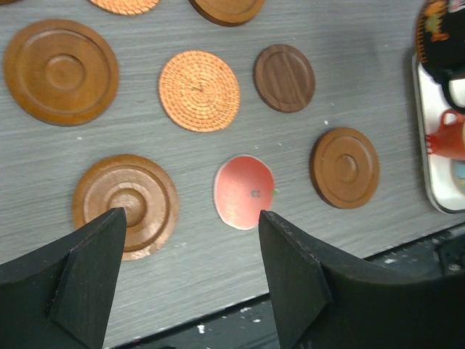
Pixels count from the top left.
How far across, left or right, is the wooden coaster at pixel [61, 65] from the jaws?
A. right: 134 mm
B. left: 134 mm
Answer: B. left: 134 mm
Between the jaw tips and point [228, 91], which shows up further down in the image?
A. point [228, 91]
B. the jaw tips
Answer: B. the jaw tips
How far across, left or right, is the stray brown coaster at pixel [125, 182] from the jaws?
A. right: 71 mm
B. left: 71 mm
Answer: B. left: 71 mm
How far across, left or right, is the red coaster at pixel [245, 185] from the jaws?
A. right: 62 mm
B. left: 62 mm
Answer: A. right: 62 mm
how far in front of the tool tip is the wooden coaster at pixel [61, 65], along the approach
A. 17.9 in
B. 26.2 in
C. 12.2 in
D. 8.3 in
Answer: D. 8.3 in
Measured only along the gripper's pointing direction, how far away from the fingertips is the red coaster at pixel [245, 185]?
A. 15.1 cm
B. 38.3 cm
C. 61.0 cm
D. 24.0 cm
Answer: A. 15.1 cm
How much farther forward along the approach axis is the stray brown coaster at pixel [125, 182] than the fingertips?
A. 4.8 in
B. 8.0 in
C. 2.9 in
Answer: A. 4.8 in
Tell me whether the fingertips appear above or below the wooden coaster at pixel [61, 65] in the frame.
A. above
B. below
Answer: B. below
